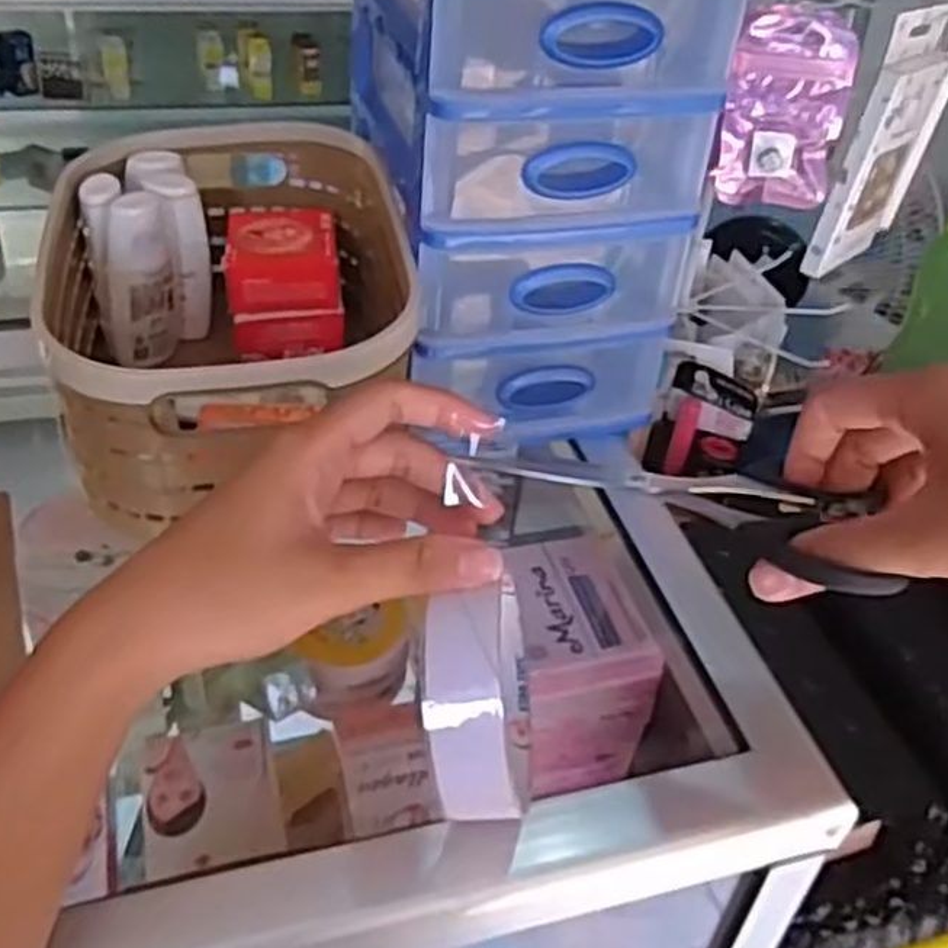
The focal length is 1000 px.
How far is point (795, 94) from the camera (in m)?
0.512
